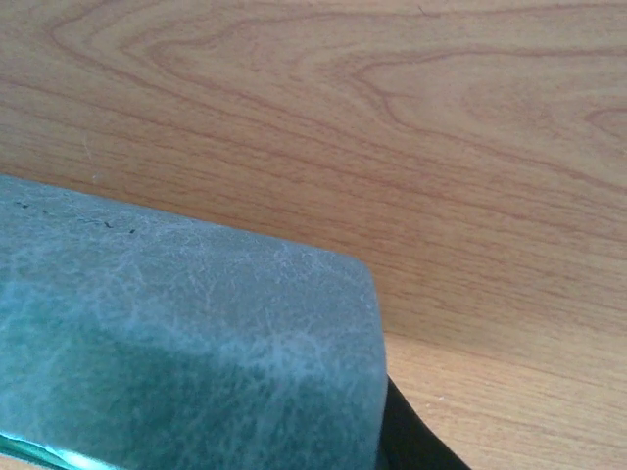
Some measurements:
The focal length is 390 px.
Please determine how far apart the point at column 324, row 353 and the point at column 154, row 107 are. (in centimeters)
9.7cm
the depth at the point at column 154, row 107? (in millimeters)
120mm
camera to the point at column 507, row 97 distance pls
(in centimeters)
11.0cm
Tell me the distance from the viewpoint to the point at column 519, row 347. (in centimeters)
11.3cm
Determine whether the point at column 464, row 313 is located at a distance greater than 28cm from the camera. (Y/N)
N
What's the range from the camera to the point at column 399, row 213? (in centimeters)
11.5cm
